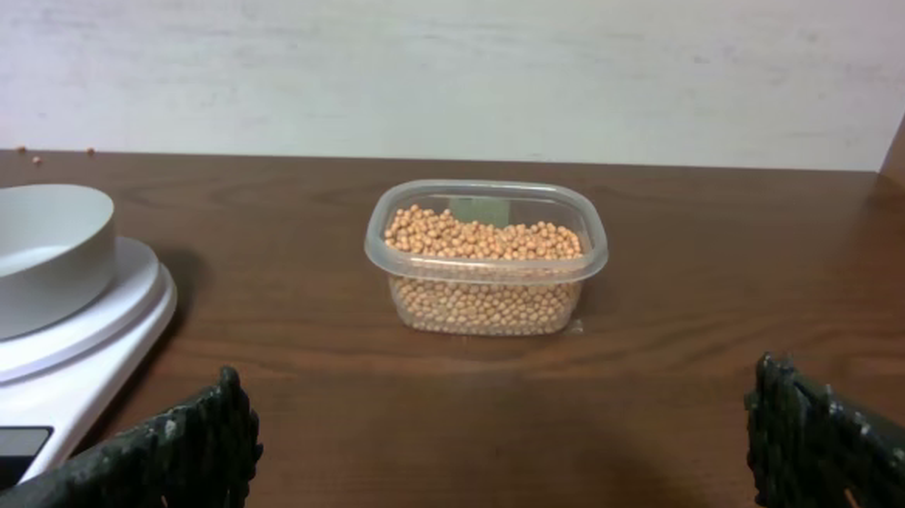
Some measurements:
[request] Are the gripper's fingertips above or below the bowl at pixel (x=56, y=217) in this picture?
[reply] In the picture, the gripper's fingertips are below the bowl at pixel (x=56, y=217).
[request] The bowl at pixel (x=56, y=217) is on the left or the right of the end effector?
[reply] Aligning the TCP with the bowl at pixel (x=56, y=217) requires a shift to the left.
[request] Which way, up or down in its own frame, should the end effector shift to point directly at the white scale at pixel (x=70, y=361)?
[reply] In the gripper's own frame, pointing straight at the white scale at pixel (x=70, y=361) requires the gripper to move down.
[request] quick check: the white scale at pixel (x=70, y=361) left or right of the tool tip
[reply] With respect to the fingers, the white scale is located on the left.
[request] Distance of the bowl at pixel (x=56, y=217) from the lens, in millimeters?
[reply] The depth at the bowl at pixel (x=56, y=217) is 334 mm.
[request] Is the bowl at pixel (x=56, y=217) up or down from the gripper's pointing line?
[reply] For pointing at the bowl at pixel (x=56, y=217), the required vertical shift in the gripper's own frame is down.
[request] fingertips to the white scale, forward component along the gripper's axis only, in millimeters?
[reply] Along the gripper's pointing direction, the white scale lies ahead of the fingertips by 155 mm.
